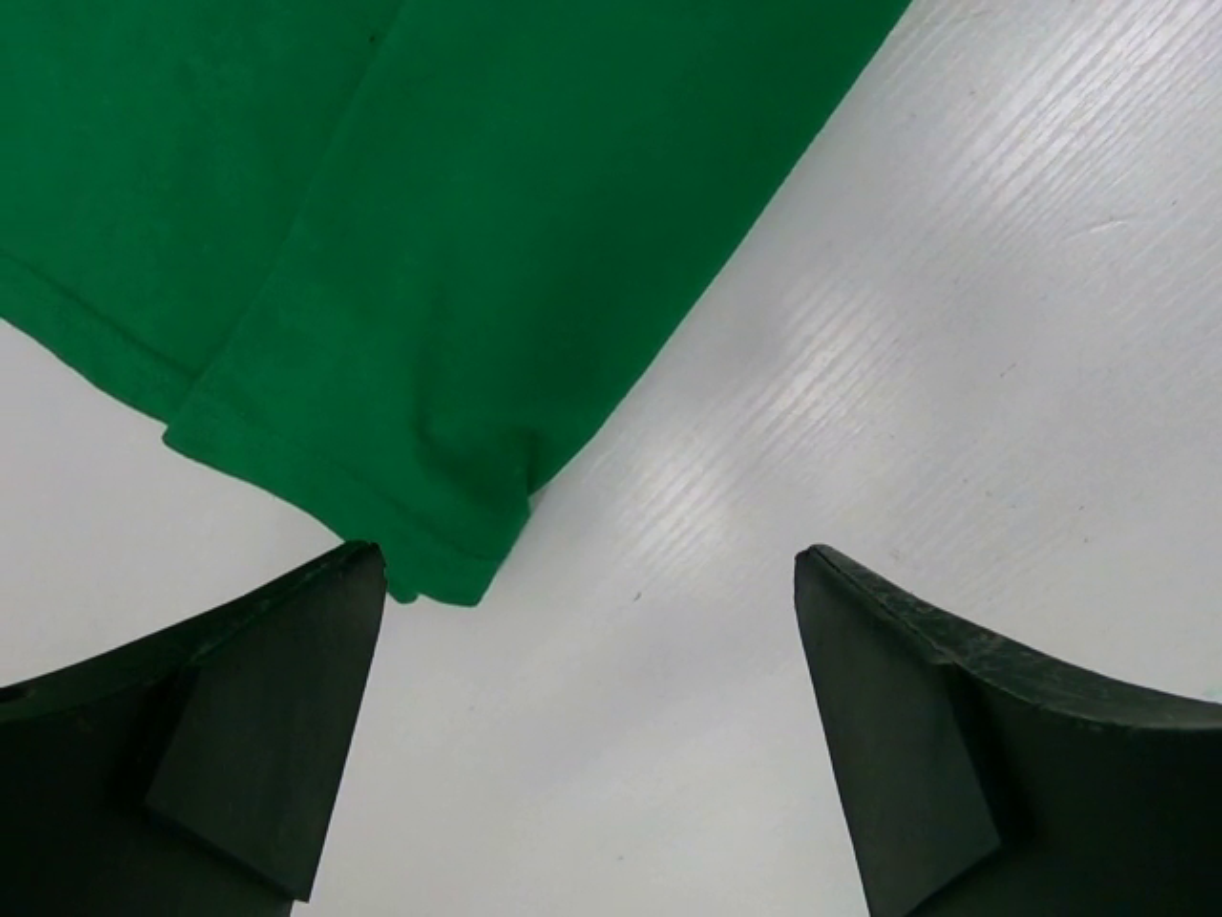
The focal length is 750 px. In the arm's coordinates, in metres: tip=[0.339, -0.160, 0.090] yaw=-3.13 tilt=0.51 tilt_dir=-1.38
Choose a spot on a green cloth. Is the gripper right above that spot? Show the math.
Green cloth: pixel (379, 243)
Spot straight below the gripper: (623, 425)
Gap right in the picture ≈ -0.063 m
Gap up in the picture ≈ 0.053 m
Picture right, in the arm's axes = (cos(yaw), sin(yaw)) = (cos(-3.13), sin(-3.13)) = (-1.000, -0.012)
Picture up, in the arm's axes = (-sin(yaw), cos(yaw)) = (0.012, -1.000)
Move = gap right × picture right + gap up × picture up = -0.063 × (-1.000, -0.012) + 0.053 × (0.012, -1.000) = (0.064, -0.052) m
New position = tip + move = (0.339, -0.160) + (0.064, -0.052) = (0.403, -0.212) m
Distance to move = √(0.064² + (-0.052)²) = 0.082 m
Lined up (within 0.02 m)? 0.082 ≥ 0.02, so no
